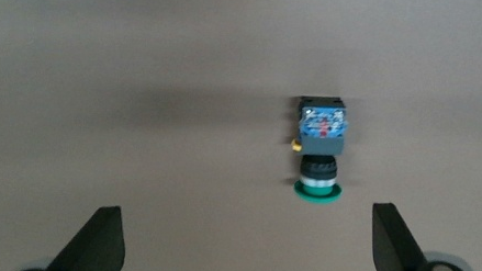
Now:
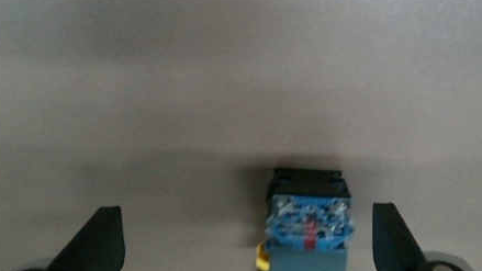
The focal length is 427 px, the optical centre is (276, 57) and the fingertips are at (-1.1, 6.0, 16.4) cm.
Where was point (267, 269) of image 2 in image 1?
[299, 149]
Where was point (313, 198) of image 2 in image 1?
[325, 108]
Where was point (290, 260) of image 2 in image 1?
[312, 143]
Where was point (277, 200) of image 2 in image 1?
[305, 110]
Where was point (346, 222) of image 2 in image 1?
[343, 121]
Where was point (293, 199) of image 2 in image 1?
[314, 109]
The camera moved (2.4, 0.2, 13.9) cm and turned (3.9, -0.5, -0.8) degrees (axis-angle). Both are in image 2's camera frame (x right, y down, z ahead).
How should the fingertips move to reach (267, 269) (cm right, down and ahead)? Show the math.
Match in image 1: (299, 149)
Lens distortion: small
With the camera's turn undone = (299, 149) rotated by (-3.9, 0.5, 0.8) degrees = (302, 180)
Disparity in y = 180 − 269 = -89 px
Pixels from centre = 180 − 57 = 123 px
Depth = (focal length × move down − pixels from centre × move ahead) / disparity = (427 × 0.2 − 123 × 13.9) / (-89) = (85.4 − 1709.7) / (-89) = -1624.3 / (-89) = 18.3 cm
Right of the camera = (x − centre x) × depth / focal length = (267 − 276) × 18.3 / 427 = -0.4 cm
Down from the camera = (y − centre y) × depth / focal length = (269 − 57) × 18.3 / 427 = 9.1 cm
Offset = (right, down, depth) − fingertips = (-0.4, 9.1, 18.3) − (-1.1, 6.0, 16.4) = (0.7, 3.1, 1.9) cm
Would closing now pinch that exact spot? no
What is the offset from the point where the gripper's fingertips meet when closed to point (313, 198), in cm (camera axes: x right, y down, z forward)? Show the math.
Match in image 1: (325, 108)
Lens distortion: small
With the camera's turn undone = (325, 108) rotated by (-3.9, 0.5, 0.8) degrees = (328, 139)
Disparity in y = 139 − 198 = -59 px
Pixels from centre = 139 − 57 = 82 px
Depth = (focal length × move down − pixels from centre × move ahead) / disparity = (427 × 0.2 − 82 × 13.9) / (-59) = (85.4 − 1139.8) / (-59) = -1054.4 / (-59) = 17.9 cm
Right of the camera = (x − centre x) × depth / focal length = (313 − 276) × 17.9 / 427 = 1.6 cm
Down from the camera = (y − centre y) × depth / focal length = (198 − 57) × 17.9 / 427 = 5.9 cm
Offset = (right, down, depth) − fingertips = (1.6, 5.9, 17.9) − (-1.1, 6.0, 16.4) = (2.7, -0.1, 1.5) cm
Would closing now pinch that exact spot? maybe
